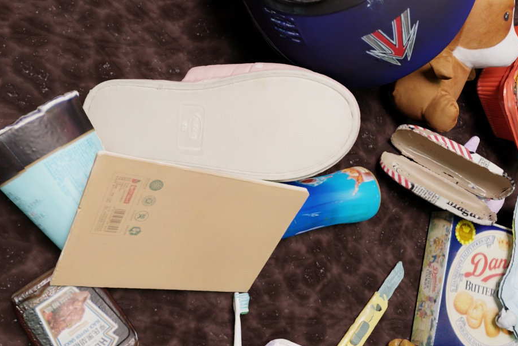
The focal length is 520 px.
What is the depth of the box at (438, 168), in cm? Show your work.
Edge pixels: (393, 132), (510, 194)
True span ~ 16.5 cm
Span in pixels = sqrt((510 - 393)**2 + (194 - 132)**2) = 132 px
Distance from the camera = focal length * true span / span in pixels = 520 * 16.5 / 132 = 65.0 cm
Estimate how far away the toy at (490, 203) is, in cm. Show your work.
Edge pixels: (468, 139), (498, 211)
True span ~ 10.4 cm
Span in pixels = sqrt((498 - 468)**2 + (211 - 139)**2) = 78 px
Distance from the camera = focal length * true span / span in pixels = 520 * 10.4 / 78 = 69.3 cm
